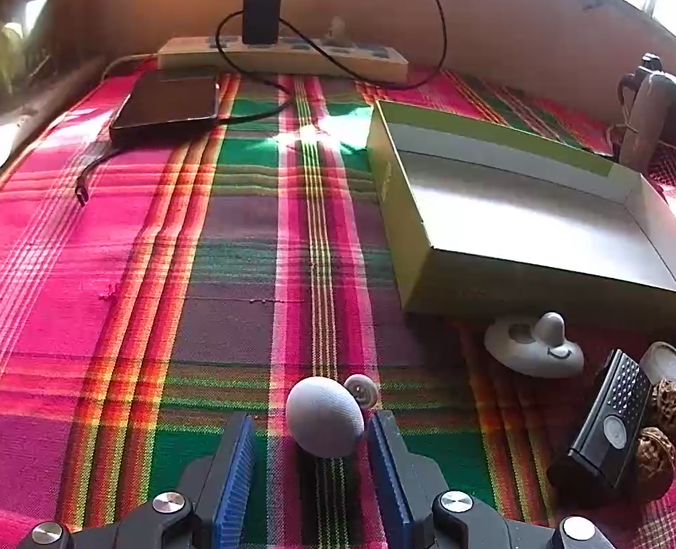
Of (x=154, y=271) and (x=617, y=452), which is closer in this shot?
(x=617, y=452)

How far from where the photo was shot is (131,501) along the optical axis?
0.098 metres

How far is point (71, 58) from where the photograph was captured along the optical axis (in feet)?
1.243

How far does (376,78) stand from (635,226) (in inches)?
11.12

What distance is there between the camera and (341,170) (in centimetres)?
24.1

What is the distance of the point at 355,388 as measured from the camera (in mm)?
132

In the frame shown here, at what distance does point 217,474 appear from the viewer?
8.1 cm

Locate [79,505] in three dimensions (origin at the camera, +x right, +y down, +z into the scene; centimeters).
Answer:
(-7.8, 6.9, 9.3)

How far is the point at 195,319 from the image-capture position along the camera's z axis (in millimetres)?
151

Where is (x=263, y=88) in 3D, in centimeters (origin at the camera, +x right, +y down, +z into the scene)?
(-6.4, -16.9, 34.3)

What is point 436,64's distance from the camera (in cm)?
50.5

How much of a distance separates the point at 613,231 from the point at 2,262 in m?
0.388

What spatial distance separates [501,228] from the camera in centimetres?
22.6

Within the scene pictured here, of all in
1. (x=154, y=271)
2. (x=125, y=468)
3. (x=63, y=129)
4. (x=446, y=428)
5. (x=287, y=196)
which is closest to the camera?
(x=125, y=468)

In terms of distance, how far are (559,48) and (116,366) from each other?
2.129 feet

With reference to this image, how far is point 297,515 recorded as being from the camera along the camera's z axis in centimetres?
10.6

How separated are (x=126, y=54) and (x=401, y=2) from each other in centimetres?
35.9

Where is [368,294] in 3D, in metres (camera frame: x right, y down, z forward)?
(0.013, 0.008, 0.174)

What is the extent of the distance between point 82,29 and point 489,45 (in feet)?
1.742

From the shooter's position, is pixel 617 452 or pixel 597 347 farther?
pixel 597 347

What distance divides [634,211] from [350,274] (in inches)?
10.91

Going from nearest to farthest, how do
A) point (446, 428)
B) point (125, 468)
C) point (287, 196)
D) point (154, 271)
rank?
1. point (125, 468)
2. point (446, 428)
3. point (154, 271)
4. point (287, 196)
